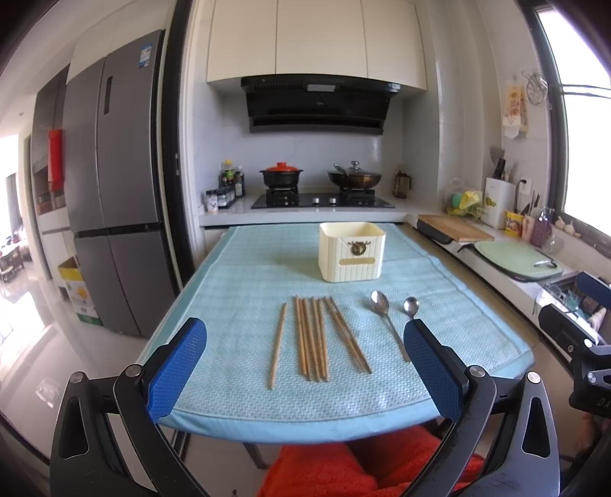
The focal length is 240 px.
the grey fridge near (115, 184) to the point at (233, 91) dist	92 centimeters
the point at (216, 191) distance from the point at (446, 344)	111 centimeters
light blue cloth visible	1
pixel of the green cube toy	not in the image
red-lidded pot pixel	(282, 176)
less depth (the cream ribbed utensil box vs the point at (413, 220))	the cream ribbed utensil box
